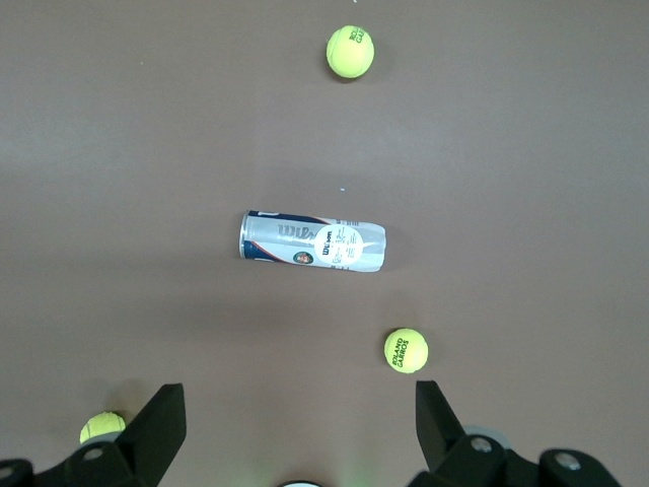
The real-world length of the can at (274, 237) comes to approximately 8.1 inches.
A gripper closing on the can at (274, 237) needs an opening of about 2.9 inches.
